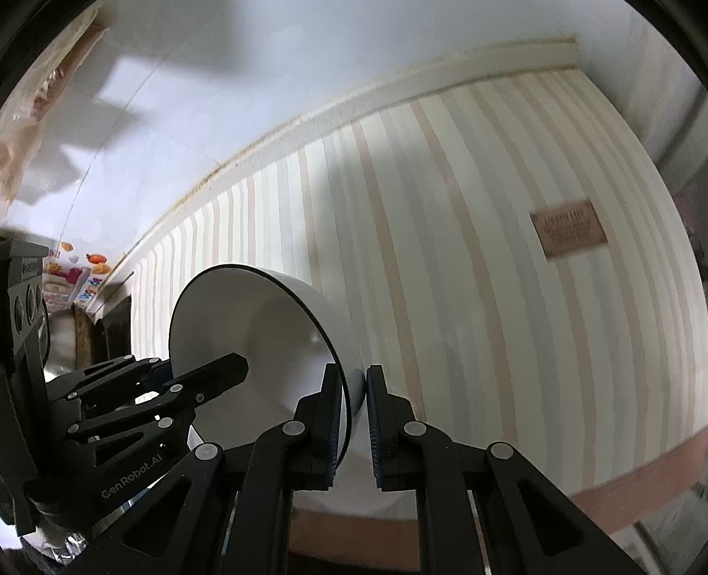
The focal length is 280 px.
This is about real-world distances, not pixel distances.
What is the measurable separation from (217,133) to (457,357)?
393 mm

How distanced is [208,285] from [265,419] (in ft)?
0.303

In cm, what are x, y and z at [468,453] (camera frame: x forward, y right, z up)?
(6.6, 3.3, -4.7)

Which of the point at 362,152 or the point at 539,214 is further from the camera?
the point at 362,152

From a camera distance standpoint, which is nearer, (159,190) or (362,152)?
(362,152)

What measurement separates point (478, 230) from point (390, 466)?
0.772 ft

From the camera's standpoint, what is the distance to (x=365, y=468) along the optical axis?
0.810ft

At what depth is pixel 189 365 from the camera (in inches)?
5.90

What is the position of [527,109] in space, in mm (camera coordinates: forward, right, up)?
(238, 204, 213)

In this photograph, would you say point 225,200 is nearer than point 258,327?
No

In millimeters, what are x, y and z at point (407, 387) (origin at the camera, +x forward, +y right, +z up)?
(249, 50, -93)

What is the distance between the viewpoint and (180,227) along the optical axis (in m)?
0.464

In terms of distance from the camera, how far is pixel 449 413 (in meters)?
0.227

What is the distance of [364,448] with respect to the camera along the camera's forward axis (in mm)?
252

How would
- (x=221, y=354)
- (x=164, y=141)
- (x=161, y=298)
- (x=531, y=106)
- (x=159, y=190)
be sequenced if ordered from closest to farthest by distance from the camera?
(x=221, y=354) → (x=531, y=106) → (x=164, y=141) → (x=159, y=190) → (x=161, y=298)

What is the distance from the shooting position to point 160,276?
474 mm

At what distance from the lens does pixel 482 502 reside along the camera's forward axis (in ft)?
0.180

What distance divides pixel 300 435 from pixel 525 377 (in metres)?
0.214

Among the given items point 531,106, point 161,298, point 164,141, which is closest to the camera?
point 531,106

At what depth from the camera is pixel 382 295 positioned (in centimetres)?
27.7

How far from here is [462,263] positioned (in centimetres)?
24.9

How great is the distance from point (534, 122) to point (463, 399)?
1.011 feet
